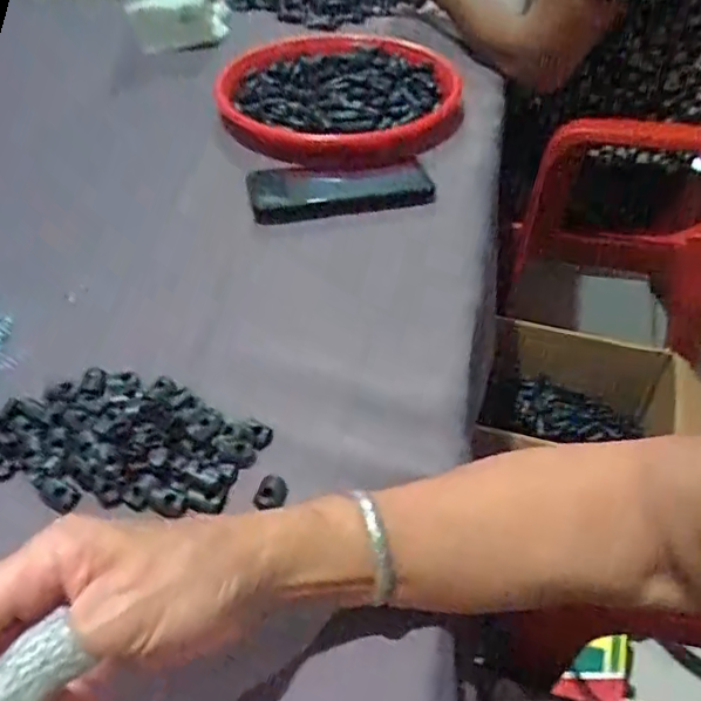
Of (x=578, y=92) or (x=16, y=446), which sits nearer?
(x=16, y=446)

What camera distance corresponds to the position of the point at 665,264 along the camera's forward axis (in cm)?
101.8

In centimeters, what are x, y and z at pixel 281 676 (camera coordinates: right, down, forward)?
(-3.3, 15.6, 32.5)

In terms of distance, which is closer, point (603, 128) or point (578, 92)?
point (603, 128)

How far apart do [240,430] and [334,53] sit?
0.502 meters

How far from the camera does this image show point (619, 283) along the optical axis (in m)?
1.462

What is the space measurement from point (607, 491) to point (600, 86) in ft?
2.278

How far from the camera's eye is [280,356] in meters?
0.484

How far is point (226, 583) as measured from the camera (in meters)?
0.266

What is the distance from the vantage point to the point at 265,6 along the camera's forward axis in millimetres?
927

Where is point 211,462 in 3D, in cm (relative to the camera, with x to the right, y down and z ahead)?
(-8.2, 6.6, 40.2)

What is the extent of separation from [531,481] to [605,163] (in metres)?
0.634

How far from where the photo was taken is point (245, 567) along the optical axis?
27.8 cm

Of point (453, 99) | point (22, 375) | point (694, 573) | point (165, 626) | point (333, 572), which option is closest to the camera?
point (165, 626)

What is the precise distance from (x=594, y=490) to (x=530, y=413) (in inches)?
26.05

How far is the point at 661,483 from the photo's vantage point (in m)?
0.321

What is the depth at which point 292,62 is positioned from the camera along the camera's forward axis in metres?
0.741

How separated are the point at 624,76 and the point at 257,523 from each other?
75.7 cm

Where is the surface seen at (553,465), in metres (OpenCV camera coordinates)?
(0.102, 0.058, 0.341)

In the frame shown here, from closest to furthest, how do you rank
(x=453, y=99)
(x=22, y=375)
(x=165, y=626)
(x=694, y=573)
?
(x=165, y=626)
(x=694, y=573)
(x=22, y=375)
(x=453, y=99)

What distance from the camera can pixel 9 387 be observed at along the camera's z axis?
1.469 feet

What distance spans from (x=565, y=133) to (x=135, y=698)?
71.4 cm

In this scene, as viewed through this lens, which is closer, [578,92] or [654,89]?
[654,89]
